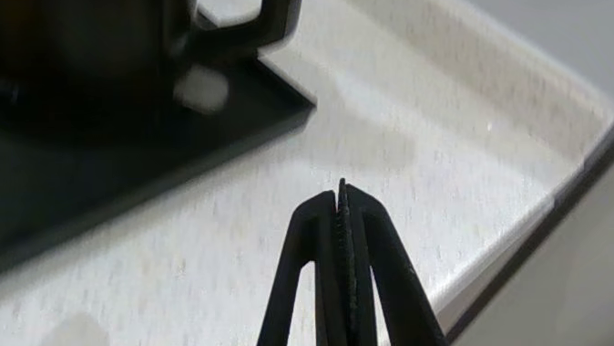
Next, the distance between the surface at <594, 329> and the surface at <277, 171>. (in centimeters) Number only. 30.2
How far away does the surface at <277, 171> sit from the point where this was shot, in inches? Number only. 12.5
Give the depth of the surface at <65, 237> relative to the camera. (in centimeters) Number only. 25.3
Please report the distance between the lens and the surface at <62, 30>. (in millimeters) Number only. 258
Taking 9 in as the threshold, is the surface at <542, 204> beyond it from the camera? Yes.
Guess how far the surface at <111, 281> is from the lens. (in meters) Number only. 0.248
